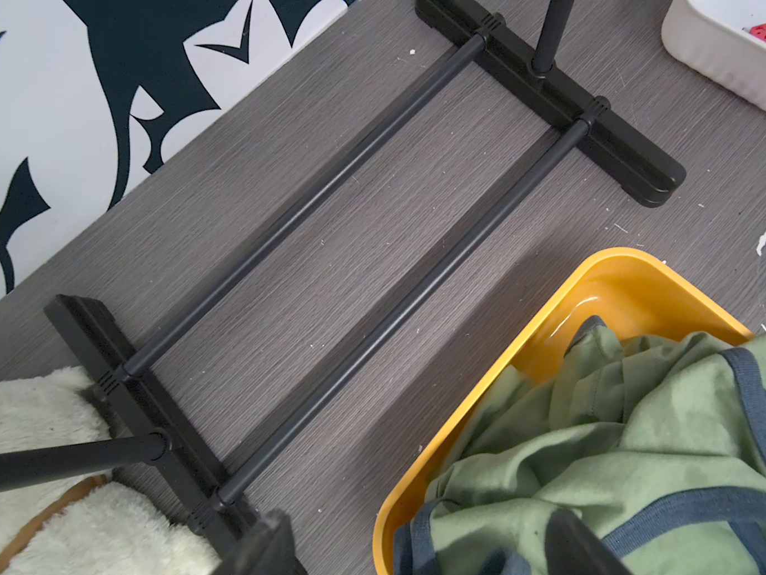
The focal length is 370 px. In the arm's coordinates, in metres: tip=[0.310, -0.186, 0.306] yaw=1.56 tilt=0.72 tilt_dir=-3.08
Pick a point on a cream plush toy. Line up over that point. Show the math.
Cream plush toy: at (74, 568)
Spot straight below the gripper: (430, 456)
Offset right in the image ≈ -0.279 m
Offset up in the image ≈ -0.076 m
Image right, in the arm's axes = (cos(yaw), sin(yaw)) = (cos(1.56), sin(1.56)) = (0.011, 1.000)
Image up, in the arm's axes = (-sin(yaw), cos(yaw)) = (-1.000, 0.011)
Move = offset right × image right + offset up × image up = -0.279 × (0.011, 1.000) + (-0.076) × (-1.000, 0.011) = (0.073, -0.280) m
New position = tip + move = (0.310, -0.186) + (0.073, -0.280) = (0.383, -0.466) m
Length of the move = √(0.073² + (-0.280)²) = 0.289 m
Lined up before the move (within 0.02 m)? 0.289 ≥ 0.02, so no
